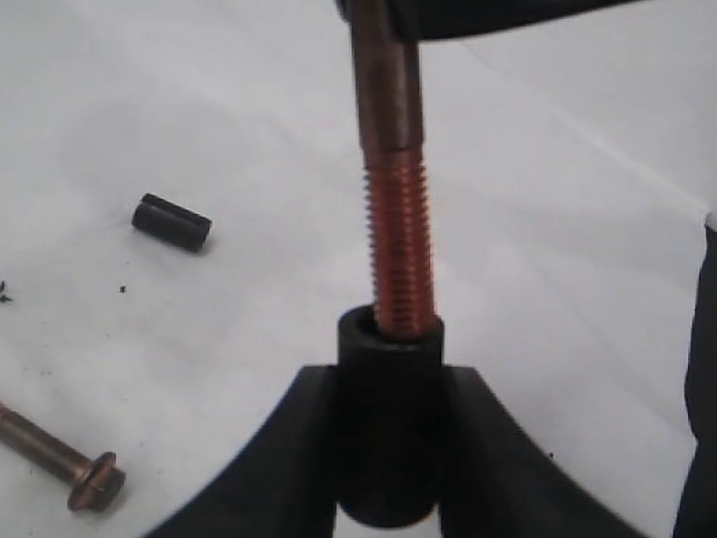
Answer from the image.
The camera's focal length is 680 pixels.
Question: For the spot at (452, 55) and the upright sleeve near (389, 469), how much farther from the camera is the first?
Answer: Roughly 54.4 cm farther from the camera.

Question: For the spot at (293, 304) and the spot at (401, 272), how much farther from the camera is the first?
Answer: Roughly 23.3 cm farther from the camera.

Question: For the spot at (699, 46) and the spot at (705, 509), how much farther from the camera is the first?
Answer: Roughly 21.5 cm farther from the camera.

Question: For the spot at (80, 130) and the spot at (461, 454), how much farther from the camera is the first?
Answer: Roughly 26.7 cm farther from the camera.

